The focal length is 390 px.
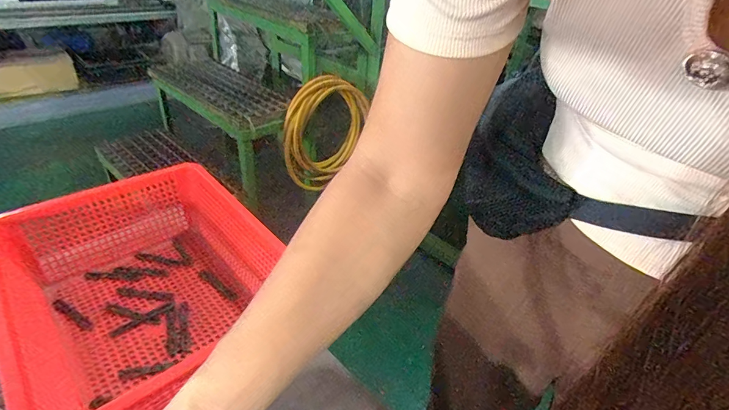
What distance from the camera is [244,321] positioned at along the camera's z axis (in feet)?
0.842

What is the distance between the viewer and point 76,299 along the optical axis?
1.500 ft

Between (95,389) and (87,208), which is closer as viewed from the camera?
(95,389)

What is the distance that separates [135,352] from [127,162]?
1.293m

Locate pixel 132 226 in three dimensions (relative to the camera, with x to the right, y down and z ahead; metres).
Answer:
(-0.307, 0.029, 0.513)

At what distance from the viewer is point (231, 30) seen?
1975 mm

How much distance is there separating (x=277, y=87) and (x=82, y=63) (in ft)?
4.070

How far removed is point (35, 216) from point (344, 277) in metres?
0.390

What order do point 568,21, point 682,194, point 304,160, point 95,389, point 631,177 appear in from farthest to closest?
point 304,160 > point 95,389 > point 631,177 > point 682,194 > point 568,21

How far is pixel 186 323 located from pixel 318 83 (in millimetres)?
935

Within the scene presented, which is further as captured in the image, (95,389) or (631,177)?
(95,389)

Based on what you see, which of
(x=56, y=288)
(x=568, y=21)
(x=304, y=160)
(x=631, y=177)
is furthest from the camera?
(x=304, y=160)

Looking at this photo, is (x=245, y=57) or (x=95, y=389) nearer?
(x=95, y=389)

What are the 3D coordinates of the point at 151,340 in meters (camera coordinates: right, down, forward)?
(-0.232, 0.148, 0.423)

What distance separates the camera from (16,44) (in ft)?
6.788

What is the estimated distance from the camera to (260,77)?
2041mm

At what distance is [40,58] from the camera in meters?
2.106

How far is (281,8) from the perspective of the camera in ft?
5.553

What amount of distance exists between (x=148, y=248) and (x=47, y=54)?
7.291 ft

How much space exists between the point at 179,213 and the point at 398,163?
0.396 metres

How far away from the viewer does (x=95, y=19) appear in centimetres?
200.7

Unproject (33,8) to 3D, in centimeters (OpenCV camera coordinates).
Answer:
(-152.2, -90.2, 178.0)

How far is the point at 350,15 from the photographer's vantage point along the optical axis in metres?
1.212
